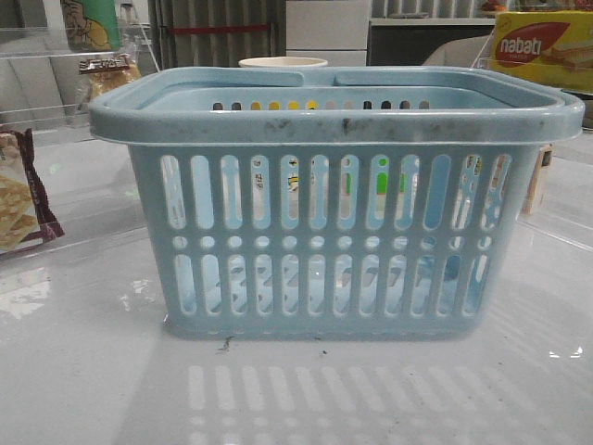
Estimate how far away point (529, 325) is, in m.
0.374
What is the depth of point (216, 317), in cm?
34.5
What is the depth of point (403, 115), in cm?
25.6
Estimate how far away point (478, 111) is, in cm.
25.7
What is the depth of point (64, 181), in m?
0.696
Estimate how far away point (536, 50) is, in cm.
60.2
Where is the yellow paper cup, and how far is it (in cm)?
(275, 62), 68.1 cm
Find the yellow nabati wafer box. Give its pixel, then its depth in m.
(554, 48), 0.581 m
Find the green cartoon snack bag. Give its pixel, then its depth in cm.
(90, 25), 58.9 cm
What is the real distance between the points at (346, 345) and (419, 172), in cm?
14.8
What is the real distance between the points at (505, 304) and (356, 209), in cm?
19.2
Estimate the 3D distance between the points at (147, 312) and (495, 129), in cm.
30.4
